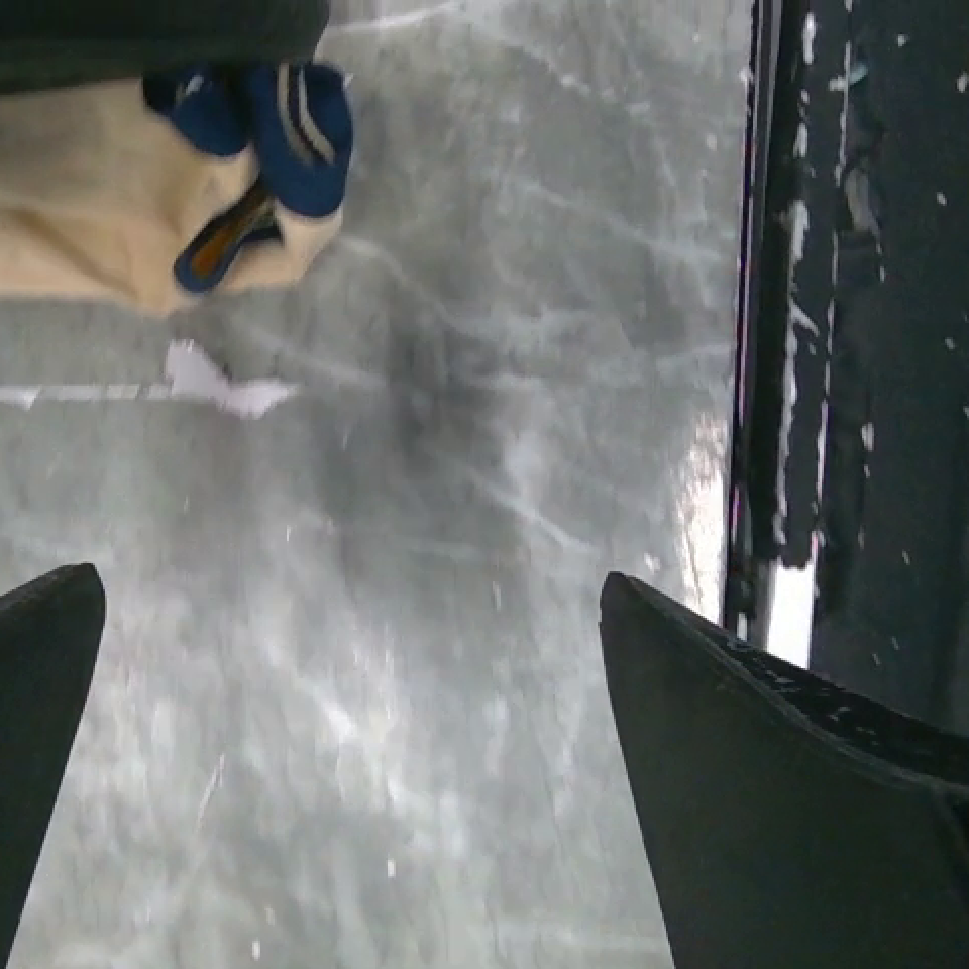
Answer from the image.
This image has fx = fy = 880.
Along the approach vector, what's the offset from the TCP to the fabric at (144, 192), in centimetres? Roughly is fine.
Roughly 9 centimetres

The fabric sits on which side of the fingers, left or right?
Left

